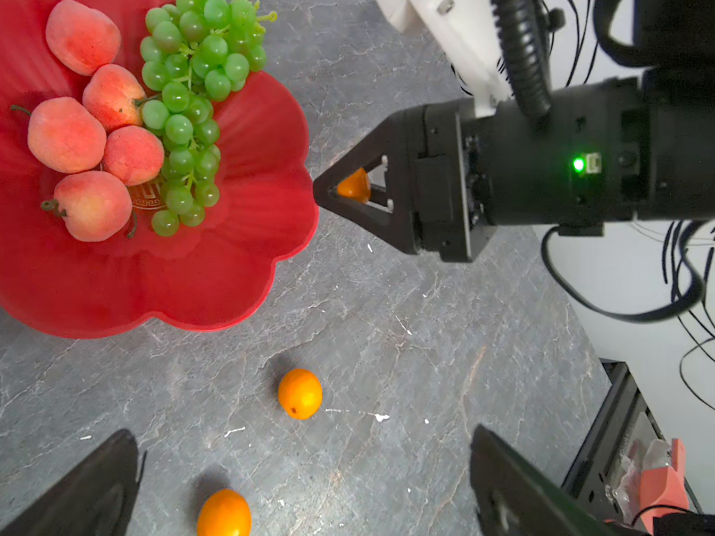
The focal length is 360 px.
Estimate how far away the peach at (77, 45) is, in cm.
22.5
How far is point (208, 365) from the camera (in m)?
0.258
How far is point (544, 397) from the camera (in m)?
0.442
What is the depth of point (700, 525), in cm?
30.3
